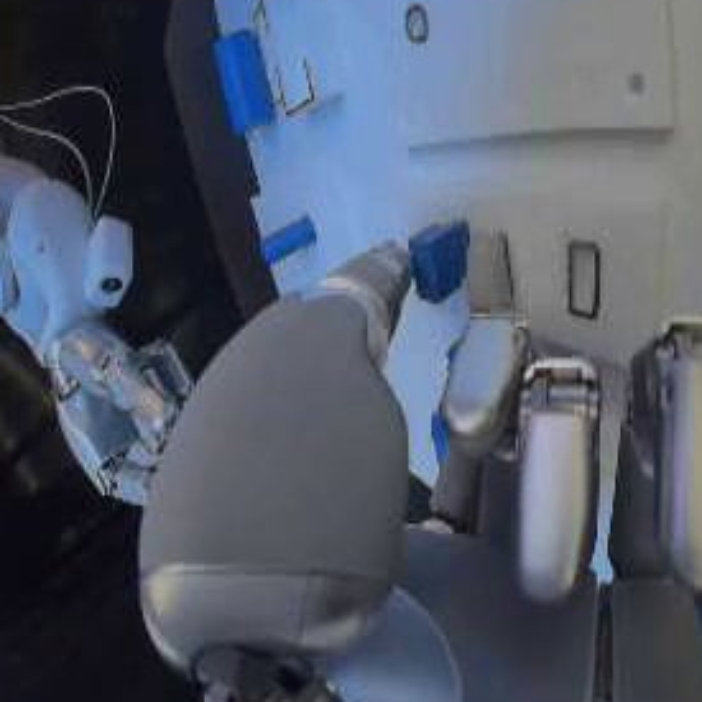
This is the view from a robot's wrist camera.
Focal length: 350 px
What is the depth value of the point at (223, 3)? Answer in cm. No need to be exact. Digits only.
24
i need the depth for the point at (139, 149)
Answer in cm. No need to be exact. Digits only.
59
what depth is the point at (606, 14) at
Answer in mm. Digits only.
58
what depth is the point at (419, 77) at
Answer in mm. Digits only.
119
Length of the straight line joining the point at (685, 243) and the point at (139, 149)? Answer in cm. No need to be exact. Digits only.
81
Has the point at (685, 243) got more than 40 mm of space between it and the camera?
Yes.
